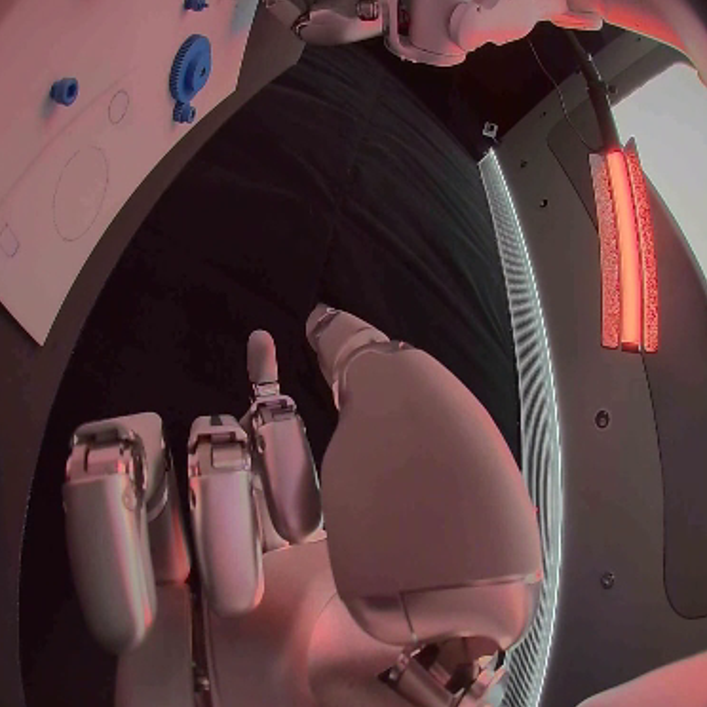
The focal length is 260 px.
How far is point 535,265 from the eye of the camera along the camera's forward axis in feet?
6.353

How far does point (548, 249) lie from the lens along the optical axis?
1.807 meters

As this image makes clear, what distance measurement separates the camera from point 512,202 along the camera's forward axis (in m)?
2.329

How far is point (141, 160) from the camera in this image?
0.183 meters

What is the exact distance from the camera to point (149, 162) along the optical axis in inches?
7.77

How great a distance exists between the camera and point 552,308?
66.98 inches

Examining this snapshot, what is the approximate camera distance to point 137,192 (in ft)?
0.664
